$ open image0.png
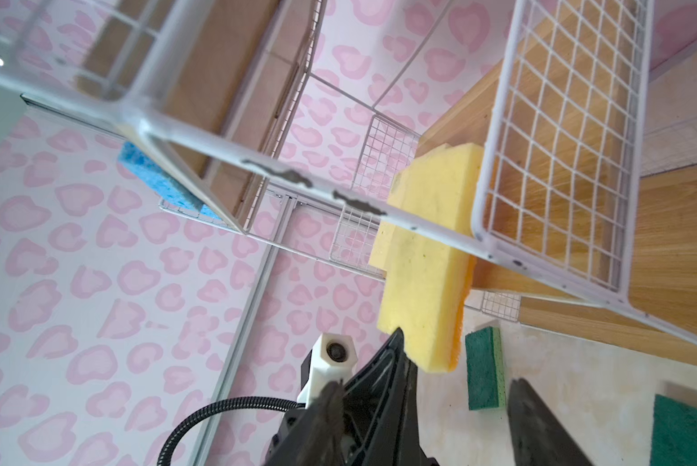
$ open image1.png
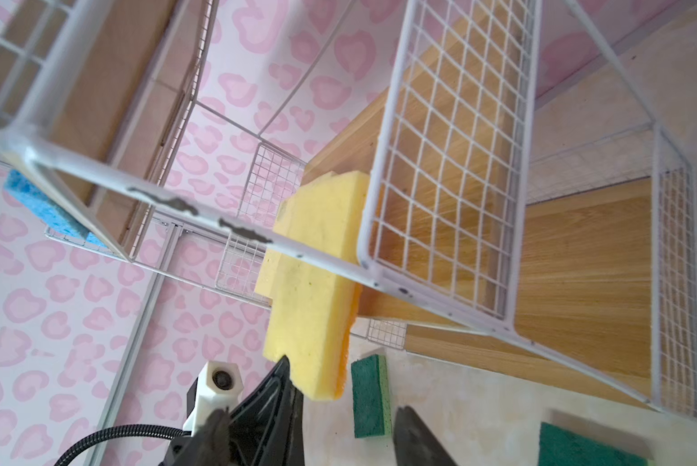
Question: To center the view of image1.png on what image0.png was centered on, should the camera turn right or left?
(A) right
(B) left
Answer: B

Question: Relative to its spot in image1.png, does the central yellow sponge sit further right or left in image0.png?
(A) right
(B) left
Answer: A

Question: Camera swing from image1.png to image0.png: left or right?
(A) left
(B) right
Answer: A

